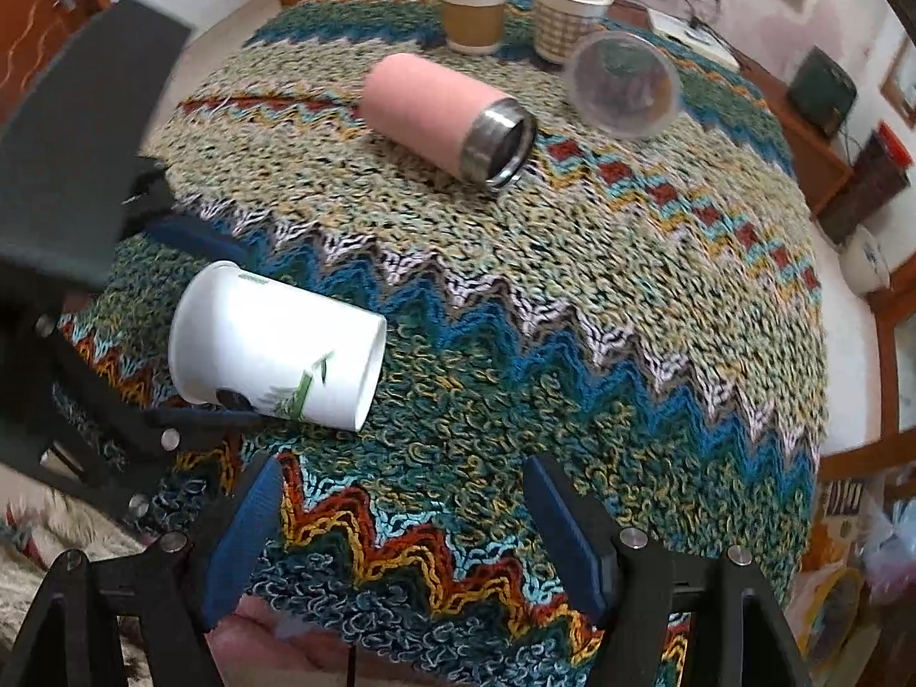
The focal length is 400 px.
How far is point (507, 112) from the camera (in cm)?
18.5
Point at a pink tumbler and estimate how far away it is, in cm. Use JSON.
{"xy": [468, 127], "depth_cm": 18.9}
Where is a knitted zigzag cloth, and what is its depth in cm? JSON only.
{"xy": [619, 317], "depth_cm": 20.0}
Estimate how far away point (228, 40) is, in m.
1.61
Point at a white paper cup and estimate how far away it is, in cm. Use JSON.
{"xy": [303, 355], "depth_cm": 15.3}
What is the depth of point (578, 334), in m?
0.20
